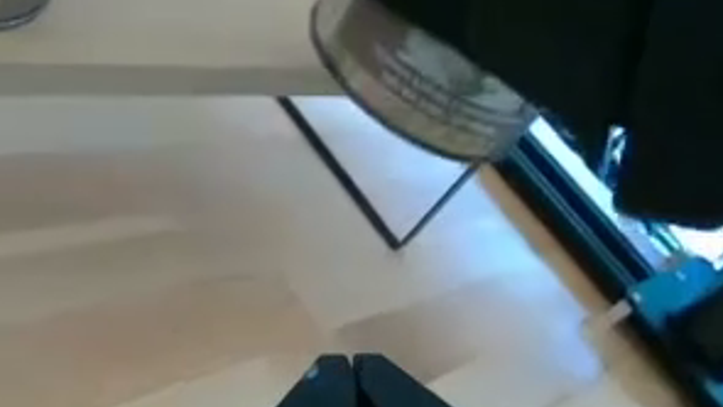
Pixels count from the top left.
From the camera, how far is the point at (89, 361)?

317 mm

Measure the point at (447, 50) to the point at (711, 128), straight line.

80 mm

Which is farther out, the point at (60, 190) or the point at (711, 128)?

the point at (60, 190)

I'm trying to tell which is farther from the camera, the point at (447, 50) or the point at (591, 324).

the point at (591, 324)

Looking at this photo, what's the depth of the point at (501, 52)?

187 mm

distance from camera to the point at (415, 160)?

626 mm

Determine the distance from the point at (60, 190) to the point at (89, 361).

99 mm

